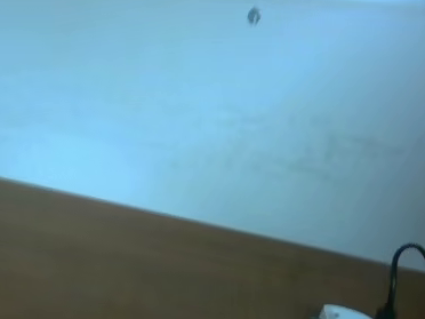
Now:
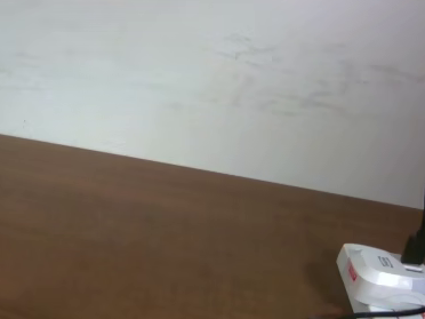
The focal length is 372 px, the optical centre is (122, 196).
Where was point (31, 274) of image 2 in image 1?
out of view
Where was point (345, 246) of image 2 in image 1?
[325, 307]
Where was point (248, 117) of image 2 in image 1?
[240, 177]
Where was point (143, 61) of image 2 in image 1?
[145, 123]
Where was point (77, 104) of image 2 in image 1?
[82, 158]
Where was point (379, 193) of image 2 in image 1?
[363, 251]
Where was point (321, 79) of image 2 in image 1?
[307, 147]
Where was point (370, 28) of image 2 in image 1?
[350, 105]
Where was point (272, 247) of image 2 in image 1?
[259, 306]
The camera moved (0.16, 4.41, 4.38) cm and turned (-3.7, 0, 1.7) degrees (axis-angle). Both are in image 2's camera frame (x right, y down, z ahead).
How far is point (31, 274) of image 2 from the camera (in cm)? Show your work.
Match in image 1: out of view, so can't triangulate
Depth by eye ~ 36.8 cm
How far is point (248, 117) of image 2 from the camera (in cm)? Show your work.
Match in image 1: (240, 177)
Lens distortion: small
Corrected for the turn = (240, 177) rotated by (3.7, 0, -1.7) degrees = (240, 149)
Shift in y = 149 - 117 = 32 px
Pixels from centre = 149 - 196 = -47 px
Depth = (focal length * move down - pixels from centre * move ahead) / shift = (372 * 4.41 - (-47) * 4.38) / 32 = (1640.52 - (-205.86)) / 32 = 1846.38 / 32 = 57.7 cm
